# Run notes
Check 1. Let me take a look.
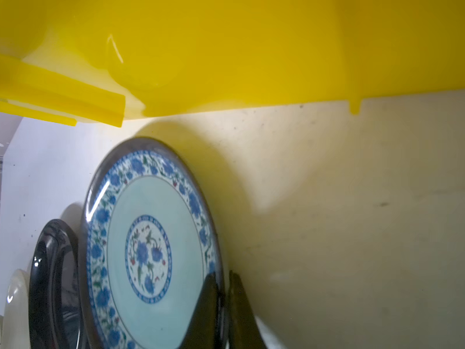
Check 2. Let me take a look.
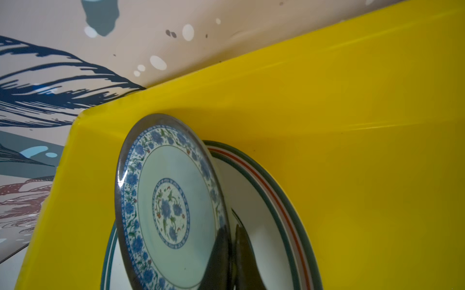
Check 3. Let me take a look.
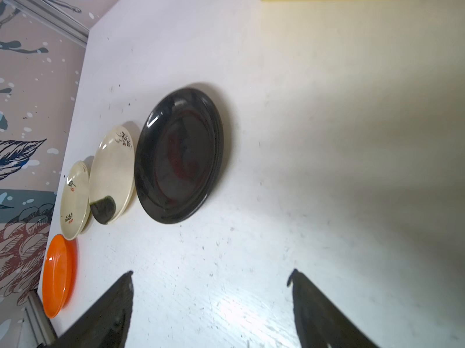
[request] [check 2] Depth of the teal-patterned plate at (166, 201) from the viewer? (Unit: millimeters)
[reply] 141mm
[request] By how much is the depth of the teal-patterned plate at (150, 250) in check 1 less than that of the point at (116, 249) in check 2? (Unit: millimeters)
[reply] 27mm
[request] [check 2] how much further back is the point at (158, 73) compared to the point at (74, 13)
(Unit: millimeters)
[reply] 51mm
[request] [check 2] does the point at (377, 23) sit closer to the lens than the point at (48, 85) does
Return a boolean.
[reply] True
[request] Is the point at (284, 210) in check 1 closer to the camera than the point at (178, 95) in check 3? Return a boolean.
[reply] True
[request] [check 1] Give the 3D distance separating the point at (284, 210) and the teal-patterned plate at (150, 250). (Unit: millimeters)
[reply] 93mm
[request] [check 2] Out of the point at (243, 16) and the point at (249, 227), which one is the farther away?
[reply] The point at (243, 16)
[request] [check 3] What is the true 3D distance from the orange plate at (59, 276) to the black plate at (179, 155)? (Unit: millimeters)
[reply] 422mm
